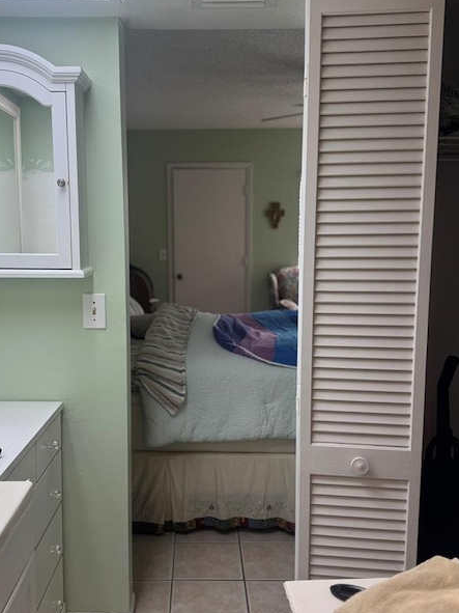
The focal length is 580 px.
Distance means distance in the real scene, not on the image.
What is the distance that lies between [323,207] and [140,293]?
159 inches

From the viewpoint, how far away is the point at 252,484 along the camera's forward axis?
2.84 m

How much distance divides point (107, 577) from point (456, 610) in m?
1.63

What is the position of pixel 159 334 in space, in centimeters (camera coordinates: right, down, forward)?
(-37, 15, 303)

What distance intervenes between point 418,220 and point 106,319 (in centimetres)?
110

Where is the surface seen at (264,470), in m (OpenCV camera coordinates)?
(0.17, 0.80, 2.84)

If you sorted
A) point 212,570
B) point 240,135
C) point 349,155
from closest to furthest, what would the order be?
point 349,155 → point 212,570 → point 240,135

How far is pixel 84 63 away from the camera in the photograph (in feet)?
6.40

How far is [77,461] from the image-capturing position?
210 cm

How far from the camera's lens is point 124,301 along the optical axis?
2056mm

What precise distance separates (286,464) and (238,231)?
3324mm

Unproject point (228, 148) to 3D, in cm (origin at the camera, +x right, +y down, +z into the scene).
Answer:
(-1, -155, 571)

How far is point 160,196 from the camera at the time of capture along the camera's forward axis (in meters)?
5.71

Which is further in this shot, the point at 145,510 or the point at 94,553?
the point at 145,510

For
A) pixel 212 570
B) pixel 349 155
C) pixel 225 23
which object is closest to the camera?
pixel 349 155

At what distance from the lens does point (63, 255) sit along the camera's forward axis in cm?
185

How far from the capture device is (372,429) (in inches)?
63.2

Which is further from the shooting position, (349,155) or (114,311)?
(114,311)

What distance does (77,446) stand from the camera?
210 centimetres

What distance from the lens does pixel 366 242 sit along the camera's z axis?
1559 mm

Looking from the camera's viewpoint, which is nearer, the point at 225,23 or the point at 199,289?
the point at 225,23

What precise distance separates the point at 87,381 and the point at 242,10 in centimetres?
137

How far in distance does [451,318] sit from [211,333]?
1.44 meters
